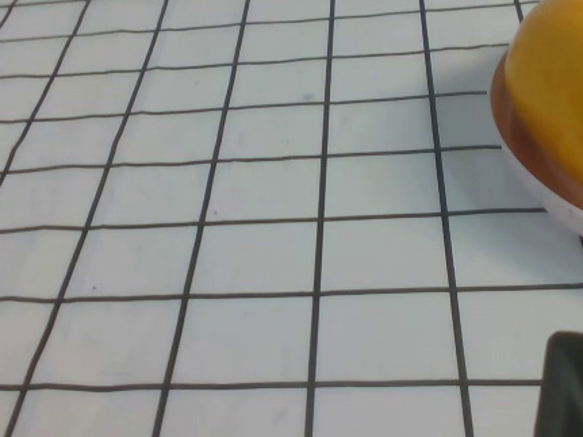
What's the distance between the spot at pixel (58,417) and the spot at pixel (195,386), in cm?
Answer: My estimate is 5cm.
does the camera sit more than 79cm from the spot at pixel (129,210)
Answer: no
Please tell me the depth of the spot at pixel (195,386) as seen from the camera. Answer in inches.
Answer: 11in from the camera.
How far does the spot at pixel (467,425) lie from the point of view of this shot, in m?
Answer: Estimated at 0.25m.
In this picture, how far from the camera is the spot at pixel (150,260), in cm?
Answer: It's about 32cm away.
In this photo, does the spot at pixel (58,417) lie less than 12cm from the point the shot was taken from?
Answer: no
